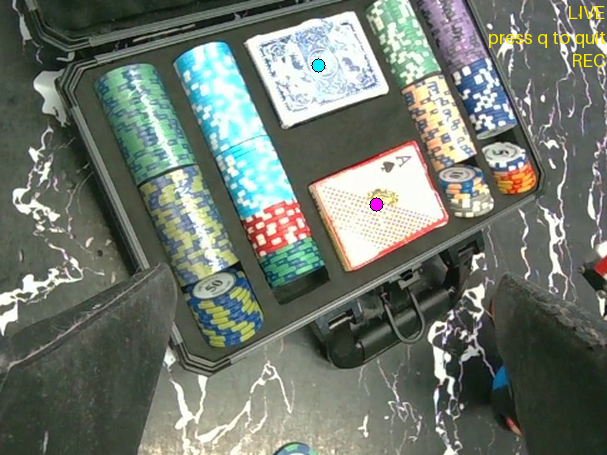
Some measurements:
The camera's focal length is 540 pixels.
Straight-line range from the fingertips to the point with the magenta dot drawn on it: 23.6 centimeters.
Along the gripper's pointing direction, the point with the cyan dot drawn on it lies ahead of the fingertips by 24.3 centimeters.
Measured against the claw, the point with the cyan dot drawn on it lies left.
